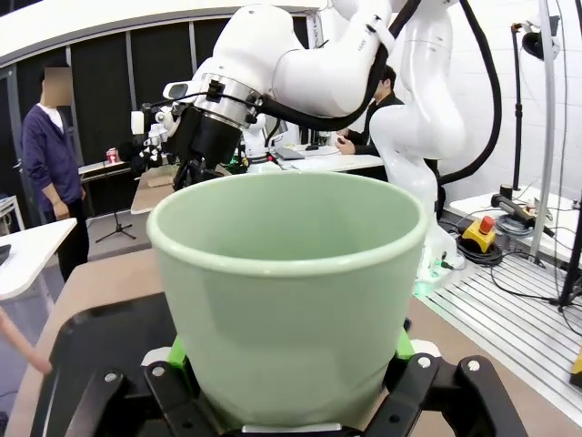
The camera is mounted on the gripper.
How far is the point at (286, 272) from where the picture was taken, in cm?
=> 6.1 cm
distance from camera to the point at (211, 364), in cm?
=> 7.9 cm
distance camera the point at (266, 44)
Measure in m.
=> 0.384 m
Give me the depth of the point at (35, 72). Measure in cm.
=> 339.2 cm
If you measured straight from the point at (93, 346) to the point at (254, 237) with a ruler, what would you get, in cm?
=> 41.6 cm
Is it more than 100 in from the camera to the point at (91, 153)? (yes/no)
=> yes
